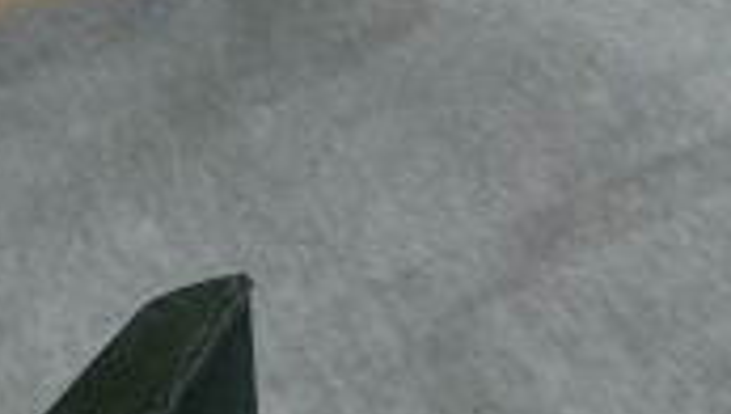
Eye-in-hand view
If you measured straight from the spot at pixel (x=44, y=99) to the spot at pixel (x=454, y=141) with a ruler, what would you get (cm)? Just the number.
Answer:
10.1
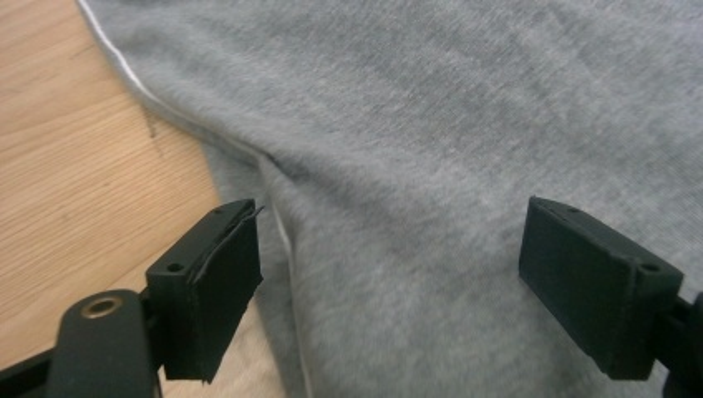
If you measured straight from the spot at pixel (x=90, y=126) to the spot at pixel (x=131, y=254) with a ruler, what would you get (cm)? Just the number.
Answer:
7.3
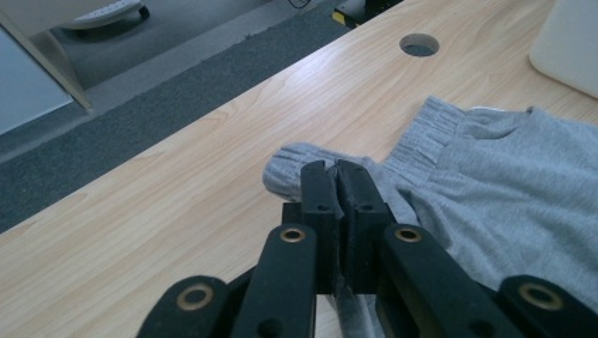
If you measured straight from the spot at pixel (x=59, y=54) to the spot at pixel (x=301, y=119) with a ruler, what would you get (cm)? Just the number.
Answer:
156.8
